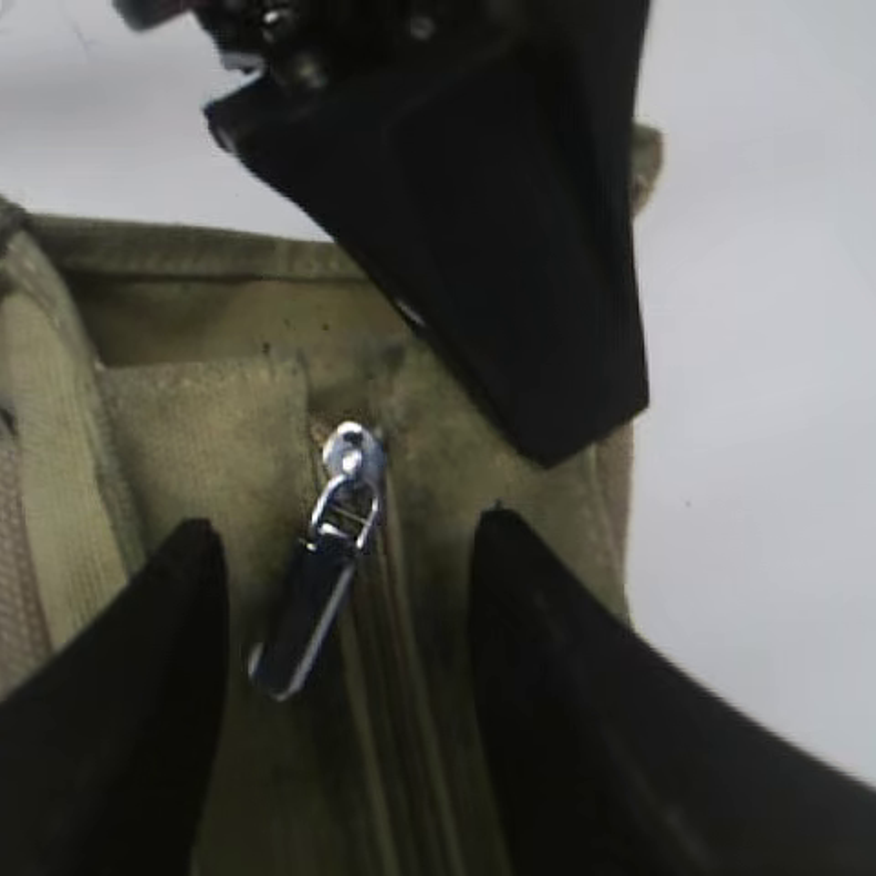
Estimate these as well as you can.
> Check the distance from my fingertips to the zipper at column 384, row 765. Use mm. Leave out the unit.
25
